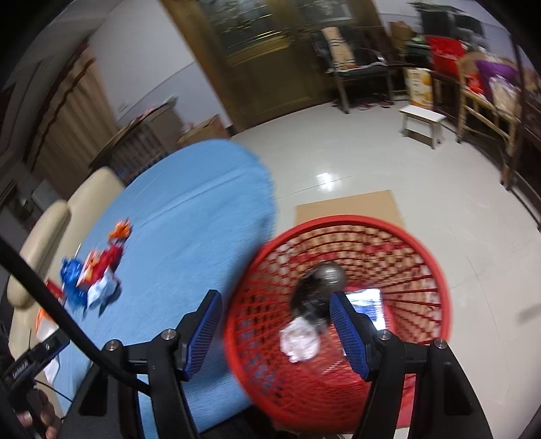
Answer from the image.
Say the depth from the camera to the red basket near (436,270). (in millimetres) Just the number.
164
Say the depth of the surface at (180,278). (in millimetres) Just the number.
221
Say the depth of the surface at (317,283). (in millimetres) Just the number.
275
